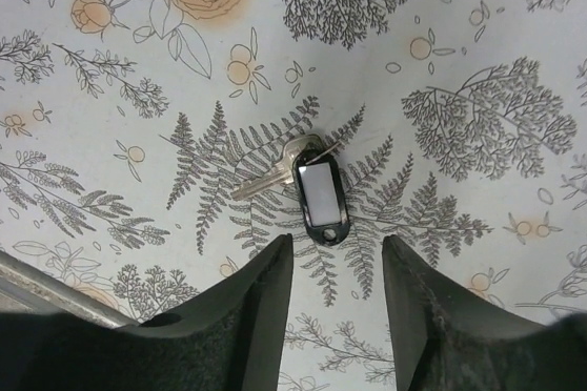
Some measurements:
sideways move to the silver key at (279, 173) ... 3 centimetres left.
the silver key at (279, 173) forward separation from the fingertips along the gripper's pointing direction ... 5 centimetres.
